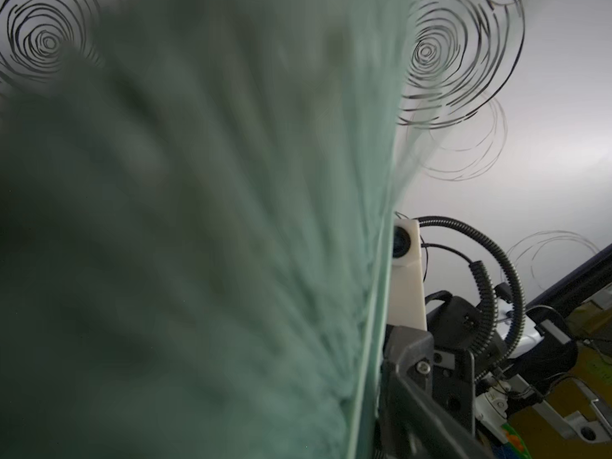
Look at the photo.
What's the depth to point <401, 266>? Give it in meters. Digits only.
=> 0.204
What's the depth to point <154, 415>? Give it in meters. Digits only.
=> 0.178
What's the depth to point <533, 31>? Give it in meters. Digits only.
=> 0.611
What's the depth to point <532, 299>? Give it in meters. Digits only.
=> 0.734
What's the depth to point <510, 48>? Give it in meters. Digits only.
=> 0.622
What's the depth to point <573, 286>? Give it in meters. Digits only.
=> 0.707
